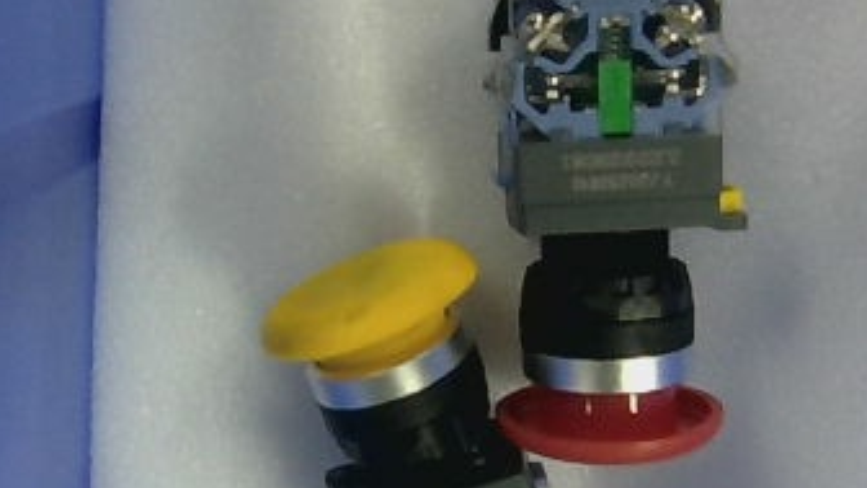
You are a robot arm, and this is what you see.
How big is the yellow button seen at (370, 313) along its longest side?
The estimated length of the yellow button seen at (370, 313) is 3.7 centimetres.
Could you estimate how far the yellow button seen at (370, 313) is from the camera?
The distance between the lens and the yellow button seen at (370, 313) is 19.8 centimetres.
